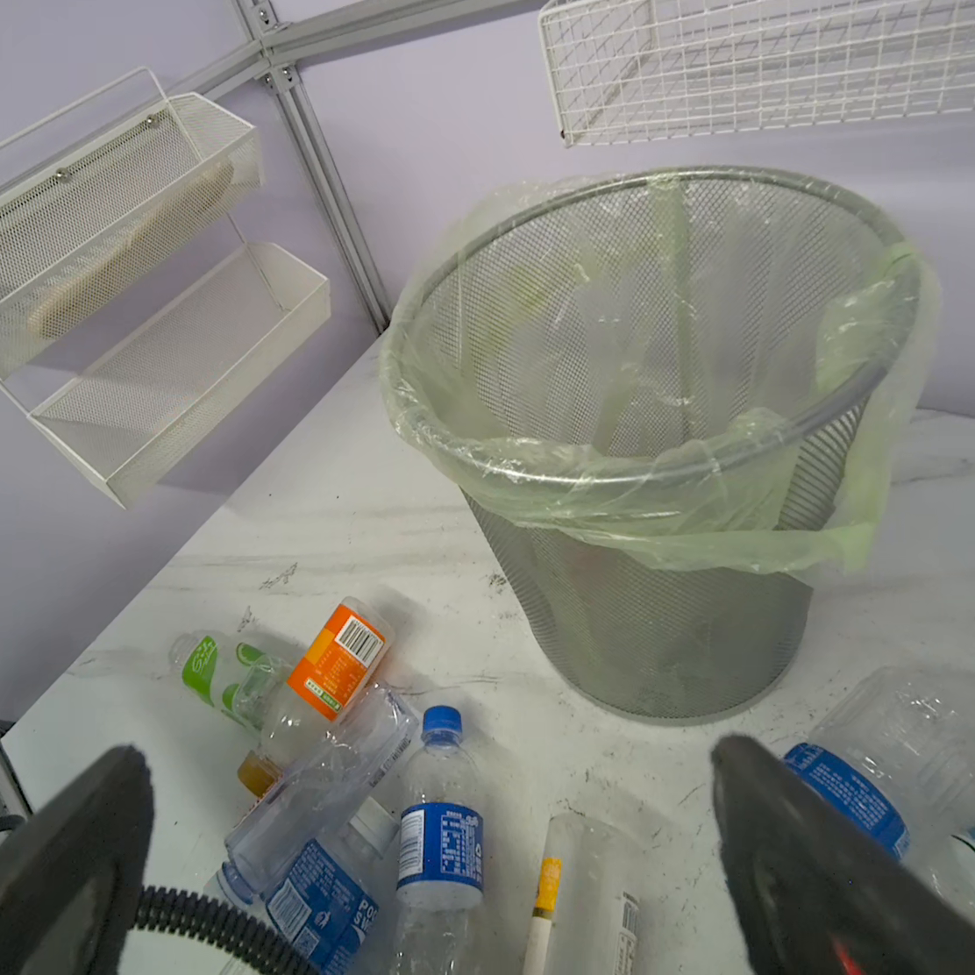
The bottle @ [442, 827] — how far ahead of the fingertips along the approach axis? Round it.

0.17 m.

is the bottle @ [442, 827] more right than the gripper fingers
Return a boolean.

True

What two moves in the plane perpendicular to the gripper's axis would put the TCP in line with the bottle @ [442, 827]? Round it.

0.01 m right / 0.29 m down.

